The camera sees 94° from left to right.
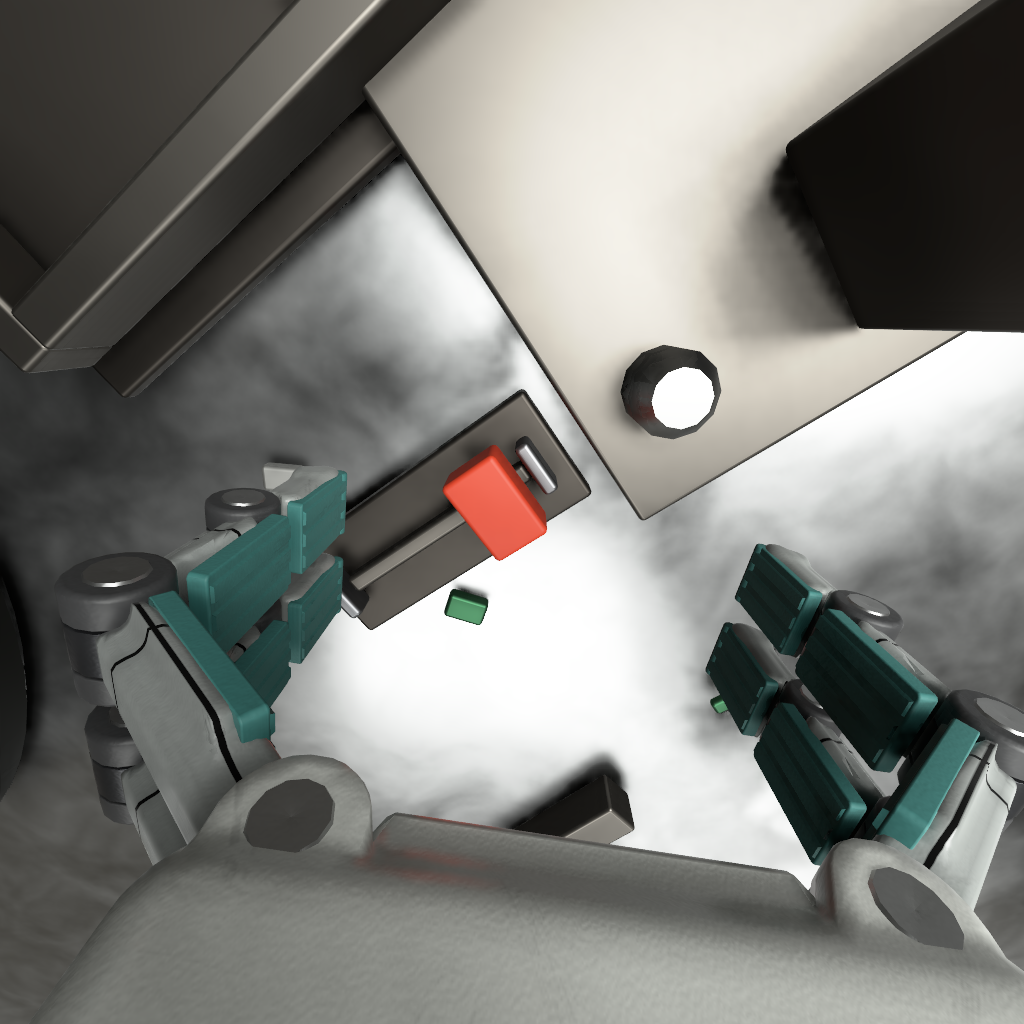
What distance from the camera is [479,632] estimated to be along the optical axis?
9.30 inches

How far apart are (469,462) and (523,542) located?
0.034 meters

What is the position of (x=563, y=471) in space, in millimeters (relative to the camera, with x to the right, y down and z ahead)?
(20, -16, 187)

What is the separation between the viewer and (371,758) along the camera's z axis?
0.271 m

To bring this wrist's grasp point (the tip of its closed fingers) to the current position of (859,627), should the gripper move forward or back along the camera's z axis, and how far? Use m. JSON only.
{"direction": "back", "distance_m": 0.045}

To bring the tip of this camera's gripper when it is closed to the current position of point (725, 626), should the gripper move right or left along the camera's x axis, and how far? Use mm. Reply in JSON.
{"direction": "right", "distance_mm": 58}

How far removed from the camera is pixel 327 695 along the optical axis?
10.02 inches

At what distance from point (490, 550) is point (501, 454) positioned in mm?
34

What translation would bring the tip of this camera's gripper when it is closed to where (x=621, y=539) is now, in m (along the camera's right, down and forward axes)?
(0.041, -0.008, 0.068)

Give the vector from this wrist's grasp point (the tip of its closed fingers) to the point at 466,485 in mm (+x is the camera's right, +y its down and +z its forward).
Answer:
(-24, -29, 12)

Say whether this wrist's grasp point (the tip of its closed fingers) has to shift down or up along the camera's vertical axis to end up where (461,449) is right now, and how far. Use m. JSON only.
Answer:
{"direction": "up", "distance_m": 0.044}

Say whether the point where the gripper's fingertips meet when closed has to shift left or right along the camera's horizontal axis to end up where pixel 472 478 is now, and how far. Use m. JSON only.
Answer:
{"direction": "left", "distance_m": 0.022}

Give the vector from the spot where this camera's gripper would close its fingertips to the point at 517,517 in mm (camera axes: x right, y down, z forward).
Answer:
(-7, -18, 16)

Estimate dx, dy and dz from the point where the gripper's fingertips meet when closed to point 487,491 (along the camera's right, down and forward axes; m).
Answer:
(-0.017, -0.027, 0.012)

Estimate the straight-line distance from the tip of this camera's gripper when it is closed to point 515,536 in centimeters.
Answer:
2.3

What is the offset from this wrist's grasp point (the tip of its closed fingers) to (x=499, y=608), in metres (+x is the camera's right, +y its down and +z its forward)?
(-0.014, 0.027, 0.083)

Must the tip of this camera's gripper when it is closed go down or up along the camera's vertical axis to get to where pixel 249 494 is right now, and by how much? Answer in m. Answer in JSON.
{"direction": "up", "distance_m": 0.024}

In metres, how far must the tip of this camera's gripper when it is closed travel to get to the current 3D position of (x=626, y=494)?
0.051

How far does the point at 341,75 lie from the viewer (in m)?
0.123

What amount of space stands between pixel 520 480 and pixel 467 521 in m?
0.025
